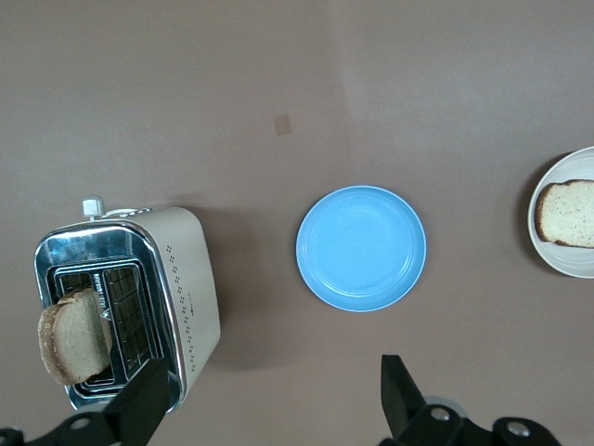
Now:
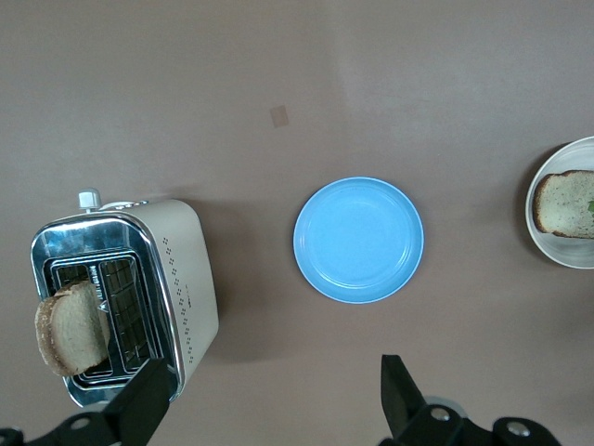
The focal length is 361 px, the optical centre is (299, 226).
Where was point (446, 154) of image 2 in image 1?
[449, 163]
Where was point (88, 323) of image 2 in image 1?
[91, 331]
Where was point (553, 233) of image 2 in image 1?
[556, 242]
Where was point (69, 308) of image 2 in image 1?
[72, 316]
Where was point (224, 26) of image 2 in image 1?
[228, 36]
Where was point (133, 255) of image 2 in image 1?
[136, 262]
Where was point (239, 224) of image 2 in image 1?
[242, 232]
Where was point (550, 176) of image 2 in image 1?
[552, 185]
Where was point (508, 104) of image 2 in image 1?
[510, 114]
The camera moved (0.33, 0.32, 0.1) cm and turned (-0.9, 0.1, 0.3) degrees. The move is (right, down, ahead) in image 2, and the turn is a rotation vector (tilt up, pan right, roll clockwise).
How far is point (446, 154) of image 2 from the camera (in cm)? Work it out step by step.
Match in image 1: (449, 163)
Lens distortion: small
Corrected for the turn = (449, 163) rotated by (0.9, -0.1, -0.3) degrees = (448, 156)
Parallax in x = 448 - 446 = 2 px, too small to triangulate
Depth by eye ≈ 54.9 cm
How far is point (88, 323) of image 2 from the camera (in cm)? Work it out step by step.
Match in image 1: (91, 331)
Lens distortion: small
Corrected for the turn = (91, 331) rotated by (0.9, -0.1, -0.3) degrees = (92, 326)
Parallax in x = 92 - 88 = 4 px, too small to triangulate
Depth by eye ≈ 42.3 cm
